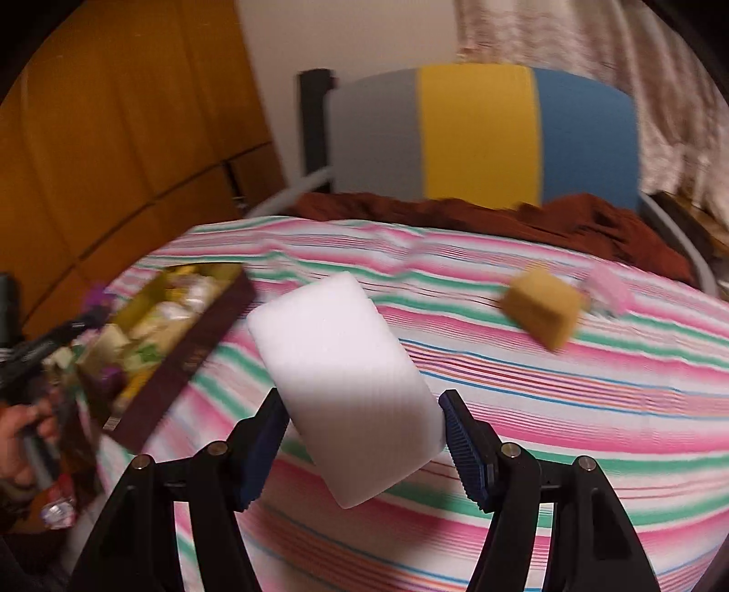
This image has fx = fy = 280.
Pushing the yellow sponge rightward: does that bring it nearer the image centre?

no

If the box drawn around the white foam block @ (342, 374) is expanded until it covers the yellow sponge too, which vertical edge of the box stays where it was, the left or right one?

left

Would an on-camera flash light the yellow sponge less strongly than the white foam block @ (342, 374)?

yes

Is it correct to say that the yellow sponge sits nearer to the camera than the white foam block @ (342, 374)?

no

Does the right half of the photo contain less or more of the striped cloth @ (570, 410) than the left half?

more

